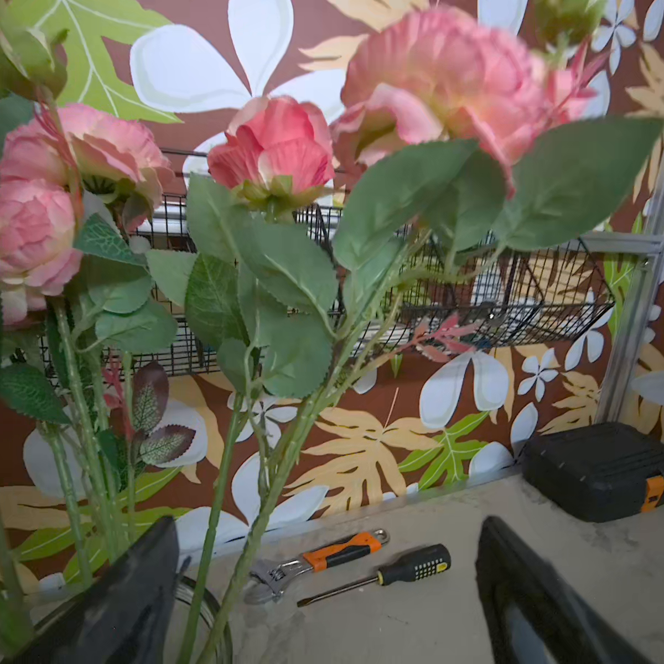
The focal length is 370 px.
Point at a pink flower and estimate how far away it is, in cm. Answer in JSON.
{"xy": [27, 213], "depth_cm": 15.1}
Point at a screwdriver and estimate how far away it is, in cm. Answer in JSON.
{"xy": [425, 561], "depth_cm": 44.7}
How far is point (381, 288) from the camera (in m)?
0.142
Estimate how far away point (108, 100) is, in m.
0.335
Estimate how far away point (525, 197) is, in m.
0.132
